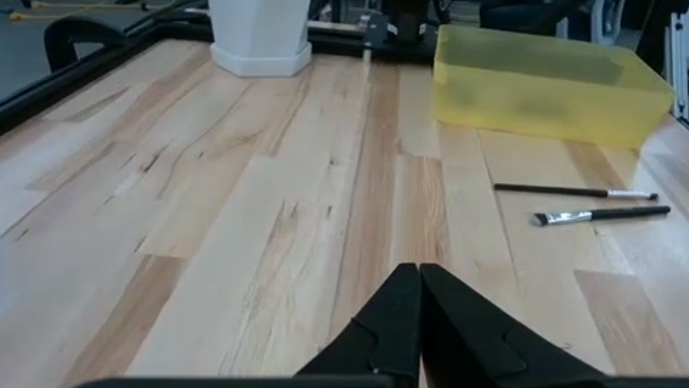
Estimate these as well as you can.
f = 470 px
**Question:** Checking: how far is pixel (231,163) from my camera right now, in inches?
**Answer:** Approx. 16.7 in.

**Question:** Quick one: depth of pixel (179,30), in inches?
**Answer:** Approx. 28.6 in.

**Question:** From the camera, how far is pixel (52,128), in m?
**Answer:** Approx. 0.464 m.

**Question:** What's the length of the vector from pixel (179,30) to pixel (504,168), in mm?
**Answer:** Approx. 541 mm.

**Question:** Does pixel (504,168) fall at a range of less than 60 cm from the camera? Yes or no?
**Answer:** Yes.

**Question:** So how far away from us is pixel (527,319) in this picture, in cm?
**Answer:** Approx. 28.0 cm.

